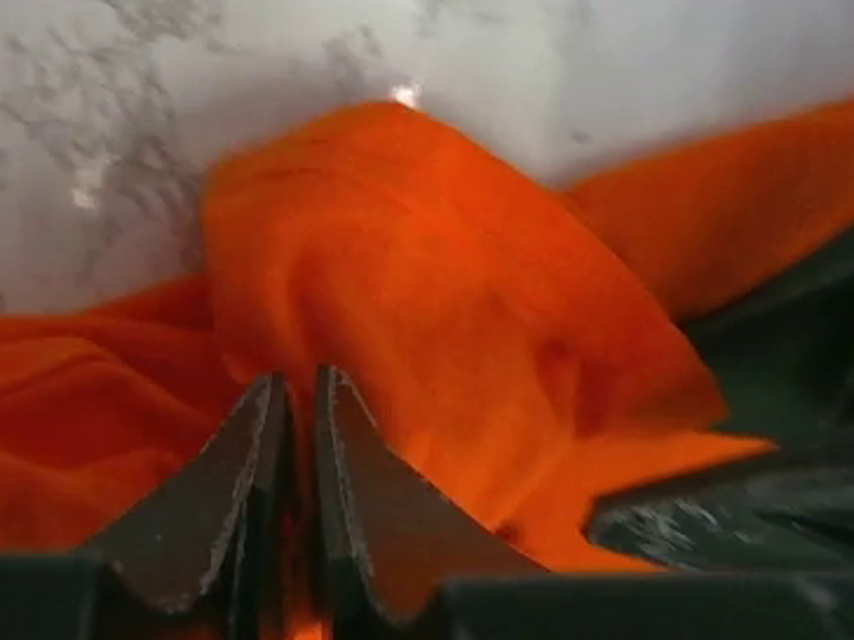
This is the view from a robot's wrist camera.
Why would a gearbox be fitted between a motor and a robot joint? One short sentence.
It trades motor speed for more torque at the joint.
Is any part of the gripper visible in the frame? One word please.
Yes
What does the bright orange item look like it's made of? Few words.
Soft fabric or cloth
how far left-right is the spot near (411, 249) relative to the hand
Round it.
0.02 meters to the right
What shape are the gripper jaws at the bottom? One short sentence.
They taper upward to narrow tips, like wedges.
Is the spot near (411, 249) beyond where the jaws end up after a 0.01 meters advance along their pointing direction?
Yep
